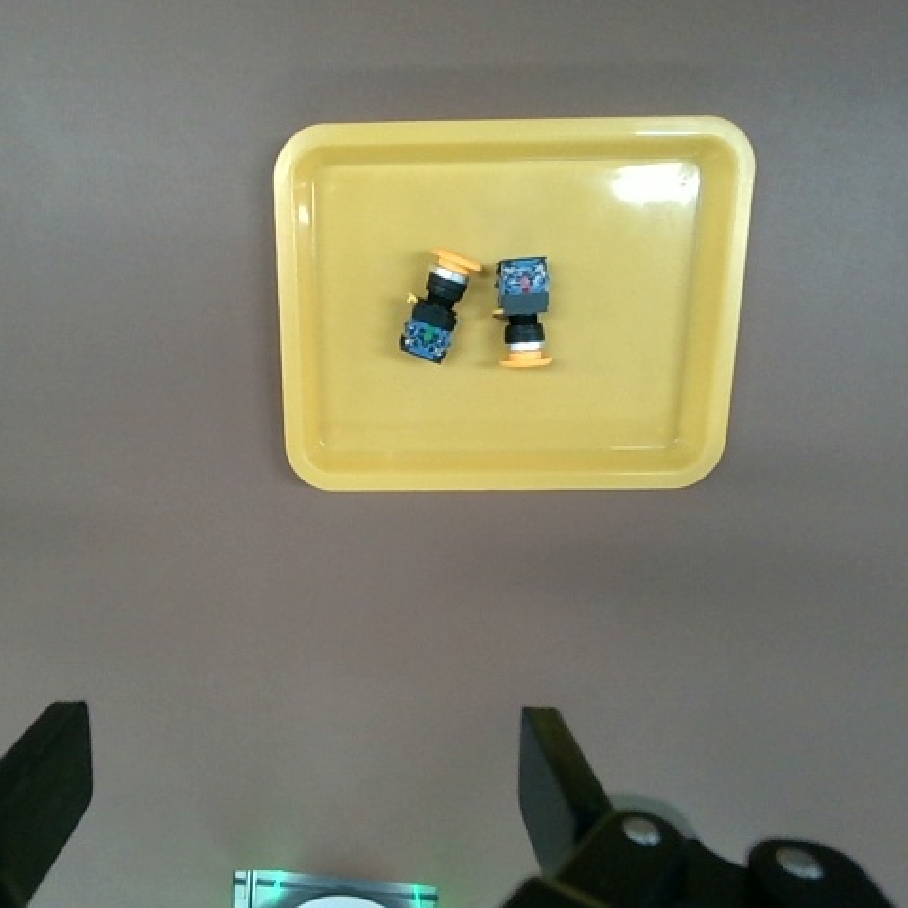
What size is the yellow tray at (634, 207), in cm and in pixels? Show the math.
Real size ≈ 33.2 cm
Edges: (280, 308), (738, 301)
Size in pixels = √((738 − 280)² + (308 − 301)²) = 458 px
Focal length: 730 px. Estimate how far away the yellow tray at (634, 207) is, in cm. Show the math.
Depth = focal length × real size / size in pixels = 730 × 33.2 / 458 = 52.9 cm
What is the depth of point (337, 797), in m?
0.667
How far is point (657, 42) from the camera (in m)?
0.506
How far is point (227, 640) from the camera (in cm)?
63.2
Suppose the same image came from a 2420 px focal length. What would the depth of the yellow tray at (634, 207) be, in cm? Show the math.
Depth = focal length × real size / size in pixels = 2420 × 33.2 / 458 = 175.4 cm
